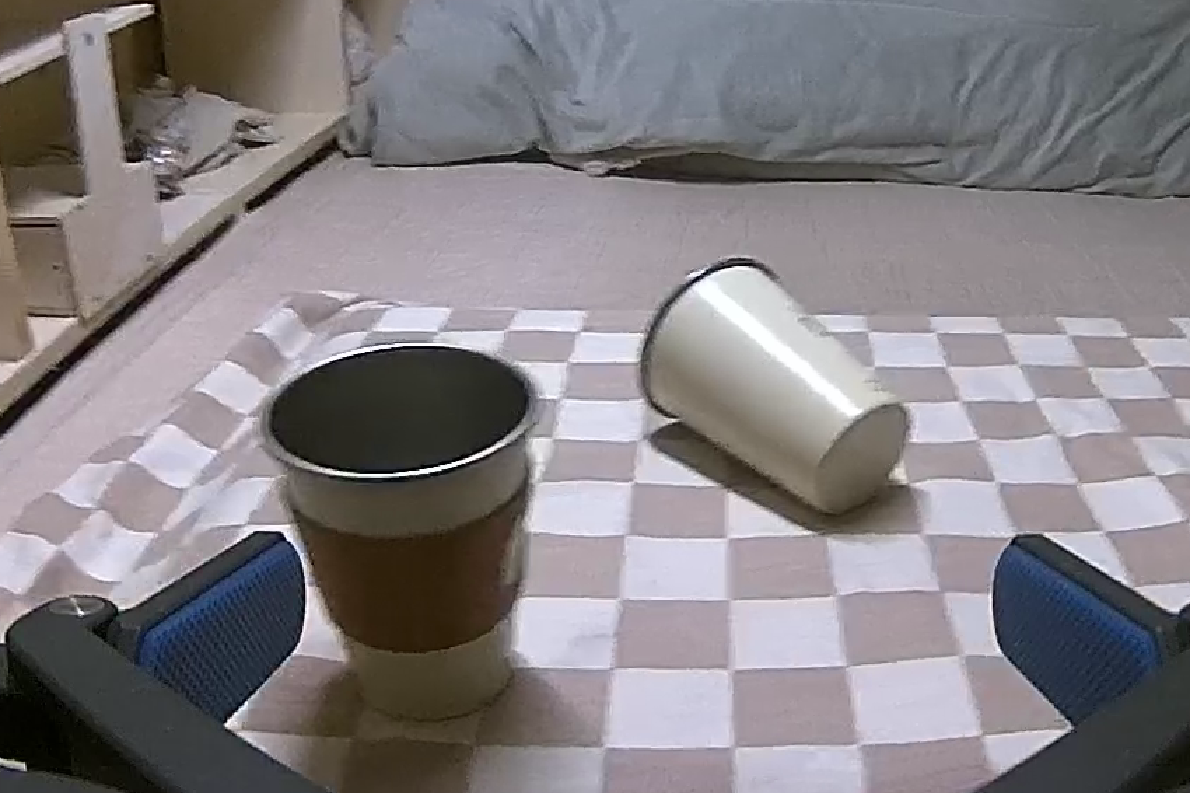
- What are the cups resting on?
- A checked cloth
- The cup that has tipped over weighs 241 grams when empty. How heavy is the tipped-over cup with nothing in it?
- 241 grams
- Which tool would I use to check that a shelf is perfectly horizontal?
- A spirit level
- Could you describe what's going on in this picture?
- Two cream cups with metal rims are on a checked cloth, one standing upright and the other lying on its side. Two gripper fingers with blue pads reach in from the bottom corners. Behind them are a wooden shelf unit and some grey wrinkled fabric.
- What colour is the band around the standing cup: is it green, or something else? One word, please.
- Brown
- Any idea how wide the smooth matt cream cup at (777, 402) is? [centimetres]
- around 6.9 centimeters
